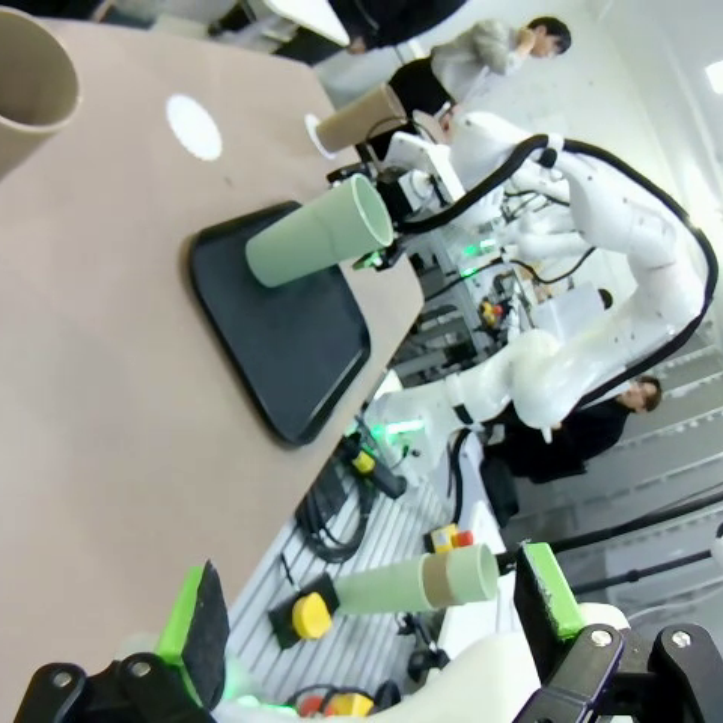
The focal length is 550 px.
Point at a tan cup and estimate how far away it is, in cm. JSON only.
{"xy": [0, 89], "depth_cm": 25.5}
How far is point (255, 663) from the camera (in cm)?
63.0
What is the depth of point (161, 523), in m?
0.415
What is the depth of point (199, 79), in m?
0.672
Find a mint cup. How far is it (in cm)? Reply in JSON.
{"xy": [345, 225], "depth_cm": 56.8}
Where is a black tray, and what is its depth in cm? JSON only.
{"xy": [295, 338], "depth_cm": 68.1}
